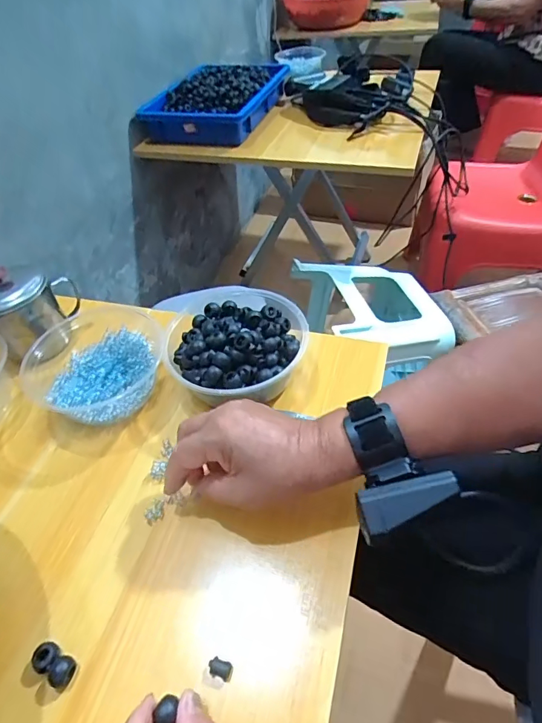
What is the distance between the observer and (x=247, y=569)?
0.34 meters

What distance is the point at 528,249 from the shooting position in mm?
1002

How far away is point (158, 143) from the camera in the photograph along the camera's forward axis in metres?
0.91

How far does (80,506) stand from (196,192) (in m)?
1.08

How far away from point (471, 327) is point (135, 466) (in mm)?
712

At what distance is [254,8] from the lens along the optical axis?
132.0cm

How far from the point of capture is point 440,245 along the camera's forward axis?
41.82 inches

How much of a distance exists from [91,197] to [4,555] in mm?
762

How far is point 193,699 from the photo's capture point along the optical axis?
0.27 meters

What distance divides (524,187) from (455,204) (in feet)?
1.14

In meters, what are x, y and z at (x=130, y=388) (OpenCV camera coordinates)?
(-0.143, 0.027, 0.445)

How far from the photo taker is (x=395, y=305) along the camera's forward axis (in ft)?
3.33

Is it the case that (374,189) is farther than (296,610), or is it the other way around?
(374,189)

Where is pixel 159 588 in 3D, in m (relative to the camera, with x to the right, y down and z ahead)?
(-0.084, 0.173, 0.338)

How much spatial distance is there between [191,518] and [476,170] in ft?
3.83

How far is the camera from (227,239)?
1447mm

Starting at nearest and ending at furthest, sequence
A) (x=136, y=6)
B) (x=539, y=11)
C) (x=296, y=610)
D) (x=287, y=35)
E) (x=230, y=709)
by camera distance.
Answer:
(x=230, y=709) < (x=296, y=610) < (x=136, y=6) < (x=539, y=11) < (x=287, y=35)

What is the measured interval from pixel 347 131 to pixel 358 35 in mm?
931

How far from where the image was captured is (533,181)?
1178 millimetres

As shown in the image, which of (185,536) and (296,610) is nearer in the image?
(296,610)

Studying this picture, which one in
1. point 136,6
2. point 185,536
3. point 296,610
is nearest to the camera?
point 296,610

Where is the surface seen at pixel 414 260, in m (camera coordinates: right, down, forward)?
(0.474, -0.334, 1.432)
